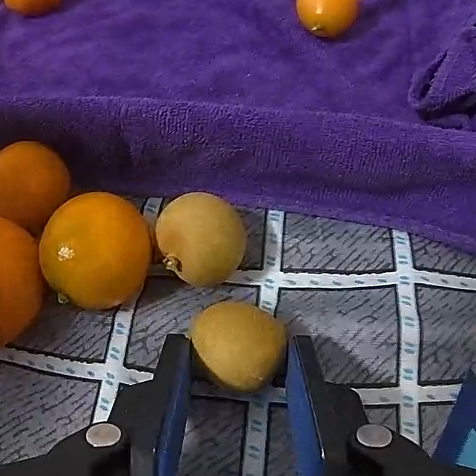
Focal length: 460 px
Which wording, farther from or closer to, turns 'the smaller orange fruit @ (327, 1) is ___ the lens than the yellow lemon' into an incorrect statement?
a) closer to
b) farther from
Answer: a)
In a mirrored copy of the camera image, which side of the smaller orange fruit @ (327, 1) would the yellow lemon appear on: left or right?
a) left
b) right
Answer: b)
If a printer prints this photo starting from its top edge, which of the yellow lemon or the smaller orange fruit @ (327, 1) gets printed first?
a) the smaller orange fruit
b) the yellow lemon
Answer: a)
If a fog effect that thickens with distance were added to this image, which of the yellow lemon or the smaller orange fruit @ (327, 1) would look more washed out?
a) the smaller orange fruit
b) the yellow lemon
Answer: a)
To swap the places of the yellow lemon and the smaller orange fruit @ (327, 1), which way in the image must the smaller orange fruit @ (327, 1) move, right or left?
a) left
b) right
Answer: a)
